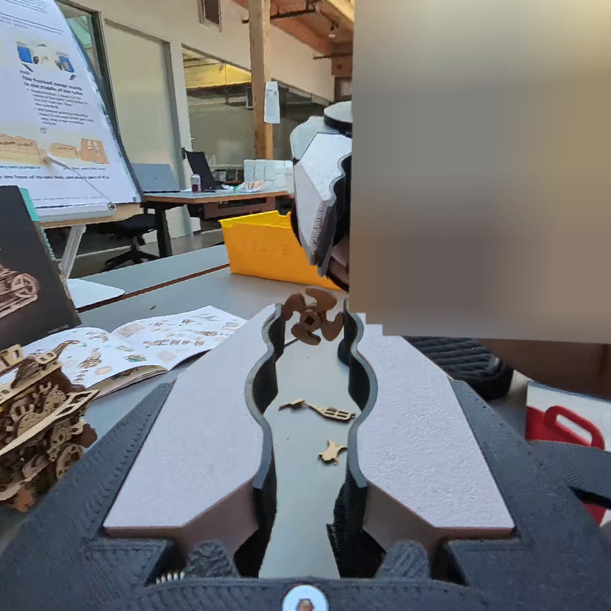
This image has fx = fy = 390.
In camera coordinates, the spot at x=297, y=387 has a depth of 38.0 centimetres.
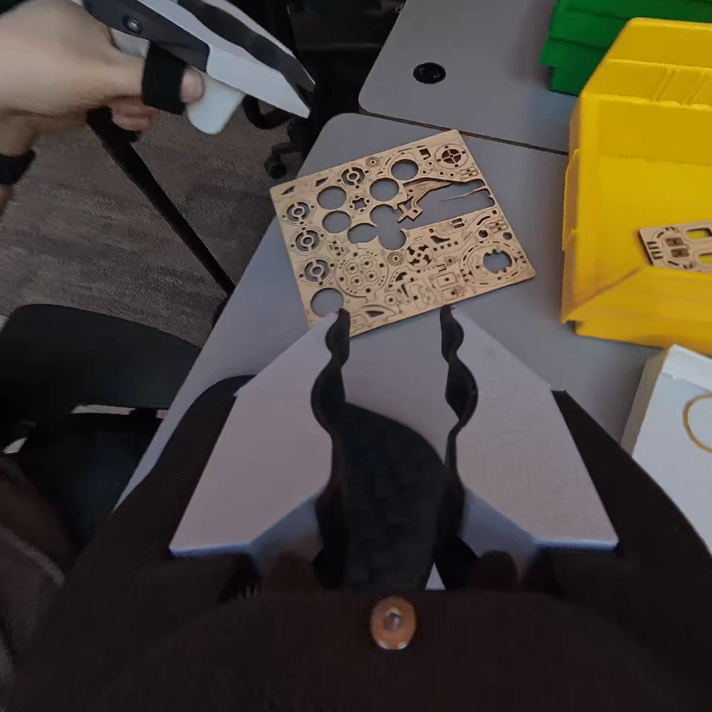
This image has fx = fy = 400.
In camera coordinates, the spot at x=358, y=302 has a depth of 30.7 centimetres.
